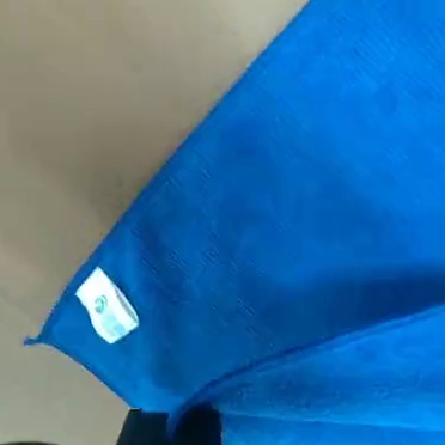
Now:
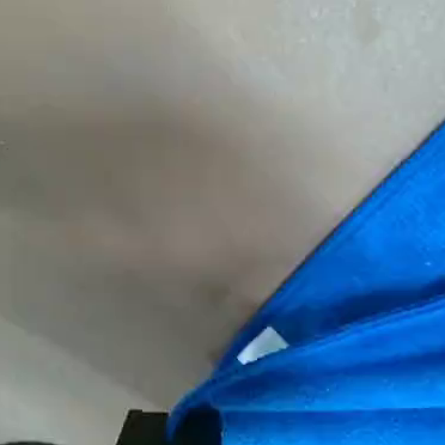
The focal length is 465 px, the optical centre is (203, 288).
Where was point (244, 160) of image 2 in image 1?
[61, 124]
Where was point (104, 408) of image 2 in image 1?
out of view
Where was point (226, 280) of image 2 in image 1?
[58, 225]
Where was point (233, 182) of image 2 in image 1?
[54, 142]
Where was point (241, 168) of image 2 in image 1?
[59, 130]
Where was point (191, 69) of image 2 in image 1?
[14, 48]
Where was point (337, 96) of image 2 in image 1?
[125, 74]
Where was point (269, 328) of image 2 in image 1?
[96, 270]
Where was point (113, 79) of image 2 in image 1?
out of view
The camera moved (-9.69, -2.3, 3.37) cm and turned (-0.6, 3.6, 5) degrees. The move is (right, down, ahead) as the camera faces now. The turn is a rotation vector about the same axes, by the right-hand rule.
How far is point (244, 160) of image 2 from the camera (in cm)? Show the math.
In image 1: (61, 124)
Lens distortion: small
With the camera's turn undone = (61, 124) rotated by (0.6, -3.6, -5) degrees = (13, 129)
Shift in x = 13 - 244 = -231 px
Pixels from centre = 13 - 203 = -190 px
Depth = (focal length * move right - pixels from centre * move ahead) / shift = (465 * (-9.69) - (-190) * 3.37) / (-231) = (-4505.85 - (-640.3)) / (-231) = -3865.55 / (-231) = 16.7 cm
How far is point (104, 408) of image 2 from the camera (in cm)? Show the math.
In image 1: out of view, so can't triangulate
Depth: about 22.2 cm
